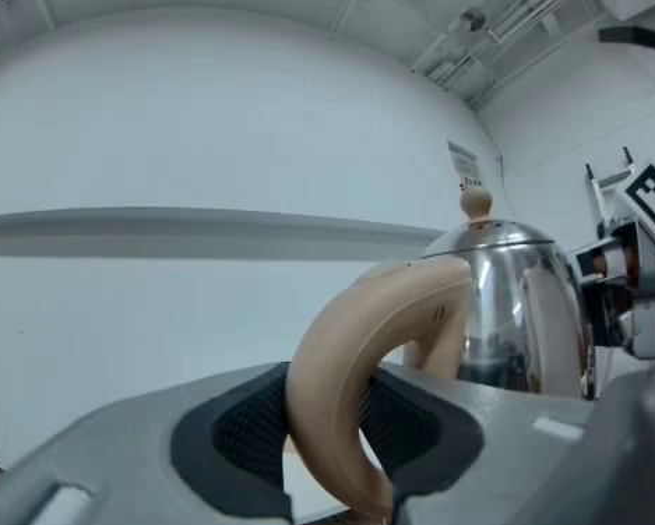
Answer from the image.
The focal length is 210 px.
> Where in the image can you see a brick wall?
Not visible.
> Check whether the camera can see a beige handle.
Yes.
